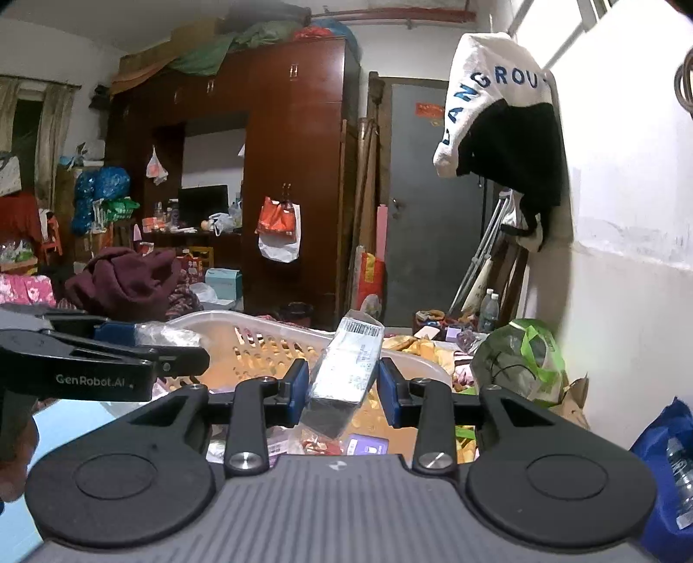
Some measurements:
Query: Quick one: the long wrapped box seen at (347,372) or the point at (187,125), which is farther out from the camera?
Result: The point at (187,125), I'd say.
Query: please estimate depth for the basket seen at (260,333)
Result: 0.3 metres.
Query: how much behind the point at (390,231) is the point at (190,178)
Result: Just about 0.4 metres.
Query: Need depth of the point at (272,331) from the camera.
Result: 0.3 metres from the camera.
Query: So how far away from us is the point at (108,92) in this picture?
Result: Its depth is about 2.5 metres.
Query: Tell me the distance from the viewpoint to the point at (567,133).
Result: 0.8 metres, roughly.
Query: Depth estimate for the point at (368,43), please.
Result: 2.3 metres.
